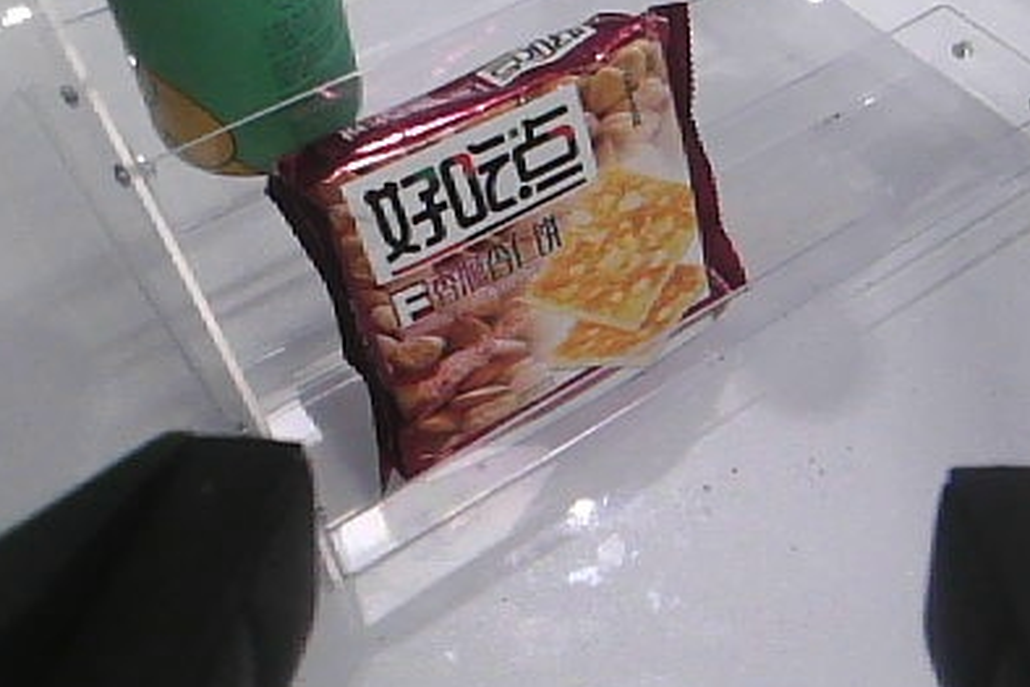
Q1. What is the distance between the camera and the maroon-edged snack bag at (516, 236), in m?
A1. 0.401

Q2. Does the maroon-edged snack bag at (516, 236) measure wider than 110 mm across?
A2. Yes

